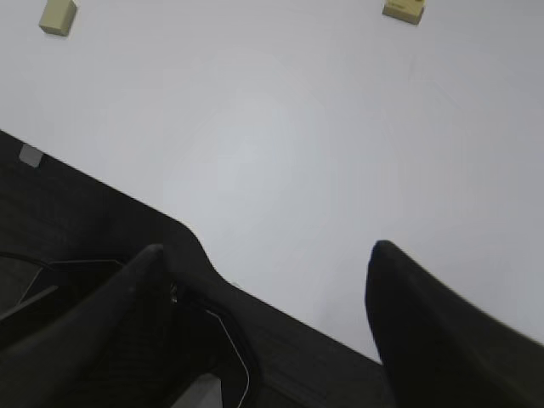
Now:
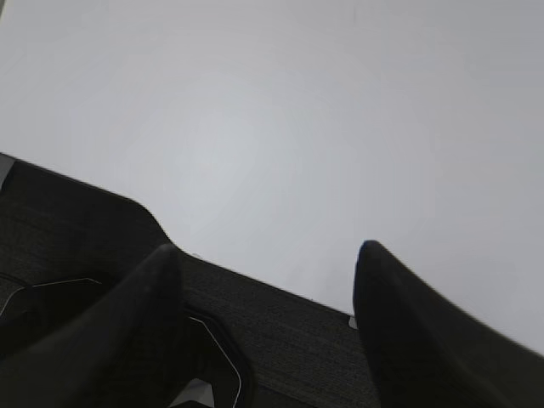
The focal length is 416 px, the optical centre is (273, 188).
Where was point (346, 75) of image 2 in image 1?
[398, 124]
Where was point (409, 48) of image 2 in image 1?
[465, 104]
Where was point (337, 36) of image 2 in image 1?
[393, 84]
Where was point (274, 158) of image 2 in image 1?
[319, 199]
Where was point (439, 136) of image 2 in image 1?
[484, 197]
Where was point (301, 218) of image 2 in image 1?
[339, 262]
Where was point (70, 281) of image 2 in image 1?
[97, 262]
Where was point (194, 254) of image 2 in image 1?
[234, 283]
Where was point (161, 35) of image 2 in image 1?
[223, 64]
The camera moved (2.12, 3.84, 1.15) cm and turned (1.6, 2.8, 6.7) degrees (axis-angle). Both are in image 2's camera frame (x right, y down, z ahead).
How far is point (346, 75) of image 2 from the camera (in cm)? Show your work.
In image 1: (398, 124)
Lens distortion: small
With the camera's turn undone = (398, 124) rotated by (-1.6, -2.8, -6.7) degrees = (368, 124)
Shift in y = 124 - 75 = 49 px
Pixels from centre = 124 - 188 = -64 px
Depth = (focal length · move down - pixels from centre · move ahead) / shift = (416 · 3.84 - (-64) · 1.15) / 49 = (1597.44 - (-73.6)) / 49 = 1671.04 / 49 = 34.1 cm
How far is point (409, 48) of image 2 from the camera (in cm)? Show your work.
In image 1: (465, 104)
Lens distortion: small
With the camera's turn undone = (465, 104) rotated by (-1.6, -2.8, -6.7) degrees = (430, 98)
Shift in y = 98 - 48 = 50 px
Pixels from centre = 98 - 188 = -90 px
Depth = (focal length · move down - pixels from centre · move ahead) / shift = (416 · 3.84 - (-90) · 1.15) / 50 = (1597.44 - (-103.5)) / 50 = 1700.94 / 50 = 34.0 cm
